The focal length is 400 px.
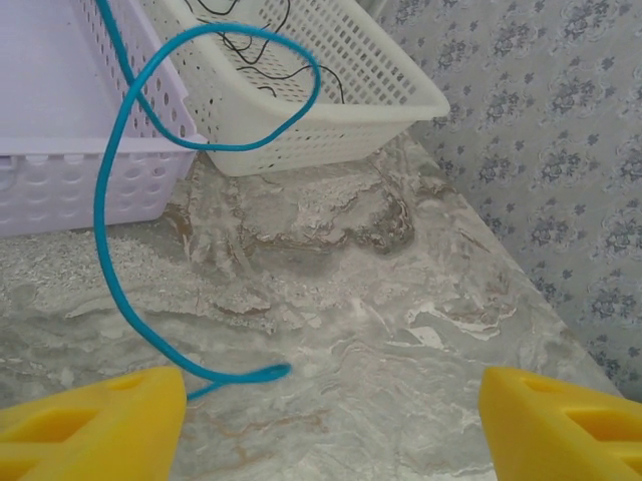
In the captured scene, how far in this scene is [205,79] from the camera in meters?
0.249

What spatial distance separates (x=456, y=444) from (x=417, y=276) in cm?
15.0

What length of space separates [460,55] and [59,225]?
56.6cm

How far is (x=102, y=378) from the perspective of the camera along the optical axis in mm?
199

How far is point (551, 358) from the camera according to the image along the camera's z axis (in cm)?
40.6

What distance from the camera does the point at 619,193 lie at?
18.32 inches

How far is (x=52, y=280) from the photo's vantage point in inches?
8.49

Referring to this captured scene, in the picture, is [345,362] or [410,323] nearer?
[345,362]

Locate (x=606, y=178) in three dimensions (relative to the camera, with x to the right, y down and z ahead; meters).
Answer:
(0.340, -0.076, 0.472)

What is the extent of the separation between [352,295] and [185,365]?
146mm

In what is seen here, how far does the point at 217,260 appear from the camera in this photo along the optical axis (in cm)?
27.7

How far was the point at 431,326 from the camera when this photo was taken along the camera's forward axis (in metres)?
0.346

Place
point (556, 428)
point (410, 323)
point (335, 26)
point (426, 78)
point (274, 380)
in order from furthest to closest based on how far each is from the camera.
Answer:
point (335, 26), point (426, 78), point (410, 323), point (274, 380), point (556, 428)

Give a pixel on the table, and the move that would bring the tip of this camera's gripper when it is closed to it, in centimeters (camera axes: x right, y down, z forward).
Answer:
[400,302], offset (6.4, 1.8, 25.2)

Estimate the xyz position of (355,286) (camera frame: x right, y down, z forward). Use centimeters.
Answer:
(2.5, 3.8, 32.9)

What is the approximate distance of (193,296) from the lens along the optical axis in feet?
0.825

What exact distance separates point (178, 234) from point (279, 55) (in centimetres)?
32.4

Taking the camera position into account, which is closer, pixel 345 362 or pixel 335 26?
pixel 345 362
